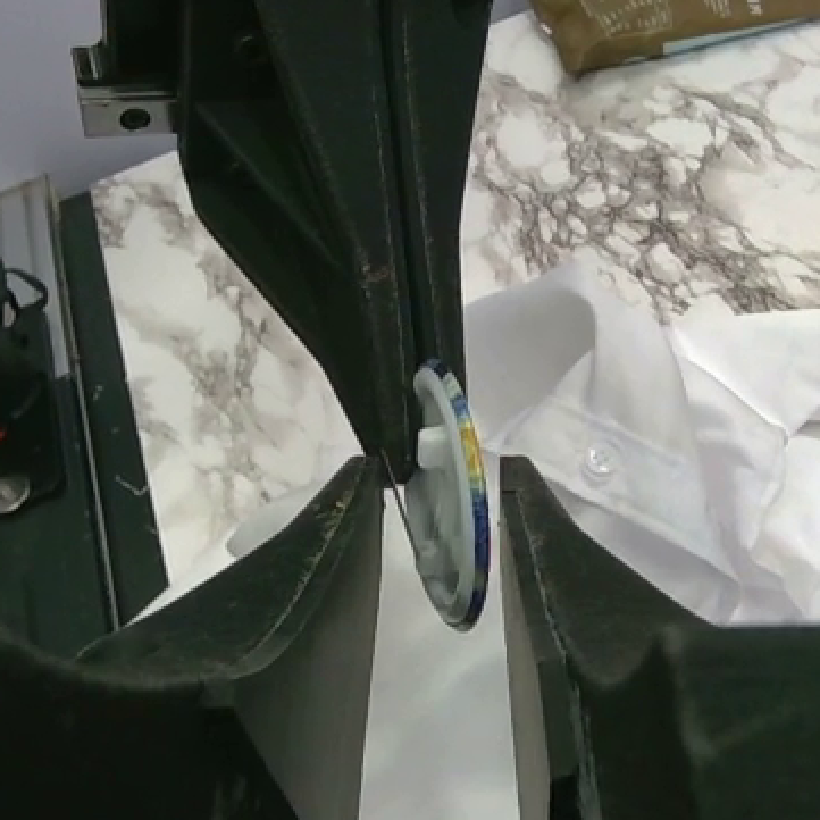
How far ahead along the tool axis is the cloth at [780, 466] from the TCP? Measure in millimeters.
132 mm.

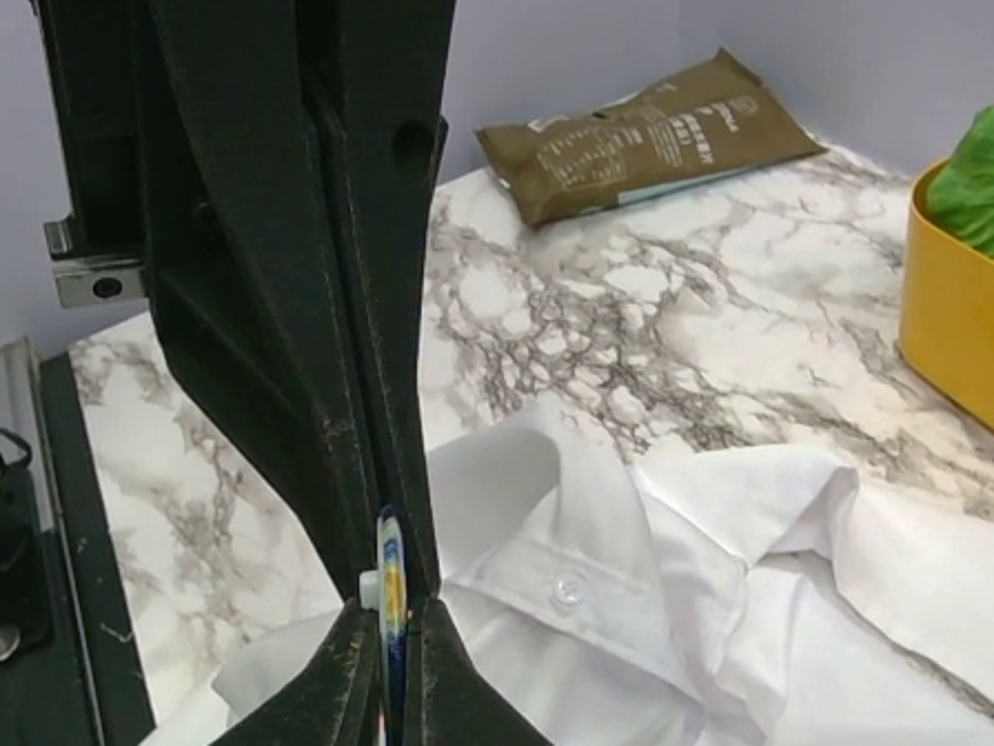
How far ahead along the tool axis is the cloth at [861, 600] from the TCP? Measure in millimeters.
176 mm.

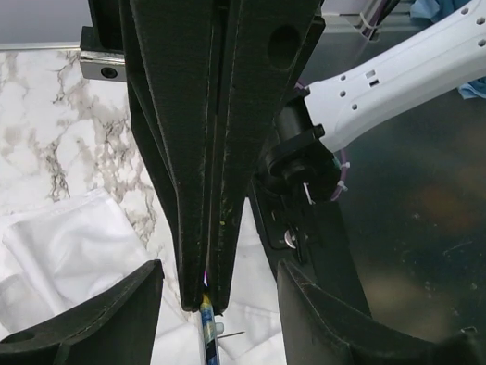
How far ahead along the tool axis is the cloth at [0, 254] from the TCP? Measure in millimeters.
154 mm.

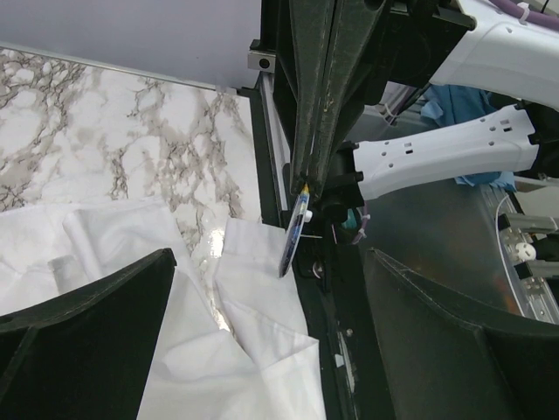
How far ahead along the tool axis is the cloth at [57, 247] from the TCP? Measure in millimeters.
143 mm.

